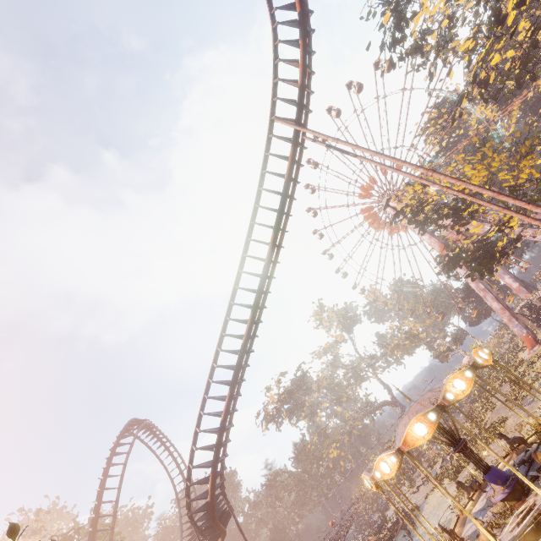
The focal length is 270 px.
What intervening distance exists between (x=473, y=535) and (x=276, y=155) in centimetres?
1814

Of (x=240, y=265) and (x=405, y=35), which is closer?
(x=240, y=265)

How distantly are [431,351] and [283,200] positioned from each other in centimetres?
7982

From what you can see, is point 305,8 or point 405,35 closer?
point 305,8

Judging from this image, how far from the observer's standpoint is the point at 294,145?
1354 cm

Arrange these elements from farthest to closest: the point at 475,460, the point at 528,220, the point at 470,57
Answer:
the point at 470,57 → the point at 475,460 → the point at 528,220

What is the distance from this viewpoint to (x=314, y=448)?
249 feet

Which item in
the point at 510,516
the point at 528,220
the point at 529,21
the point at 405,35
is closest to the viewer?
the point at 528,220

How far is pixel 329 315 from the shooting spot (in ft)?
240

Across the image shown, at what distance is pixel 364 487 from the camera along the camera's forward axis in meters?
54.1

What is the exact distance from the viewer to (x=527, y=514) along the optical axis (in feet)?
39.1

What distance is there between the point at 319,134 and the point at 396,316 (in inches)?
3090

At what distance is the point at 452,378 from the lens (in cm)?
954

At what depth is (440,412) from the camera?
29.5ft

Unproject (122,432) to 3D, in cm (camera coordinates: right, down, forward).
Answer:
(-1482, 1626, 2717)

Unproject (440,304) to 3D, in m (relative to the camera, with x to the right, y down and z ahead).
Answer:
(46.16, 9.28, 73.31)

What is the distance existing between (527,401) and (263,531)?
250 ft

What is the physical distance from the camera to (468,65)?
24.6 m

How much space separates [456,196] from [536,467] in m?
24.9

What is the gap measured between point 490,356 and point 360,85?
49.4 metres

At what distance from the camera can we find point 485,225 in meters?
35.0

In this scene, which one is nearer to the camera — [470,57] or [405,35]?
[470,57]

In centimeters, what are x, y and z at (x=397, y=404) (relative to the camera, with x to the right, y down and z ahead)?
(2641, 2781, 5616)
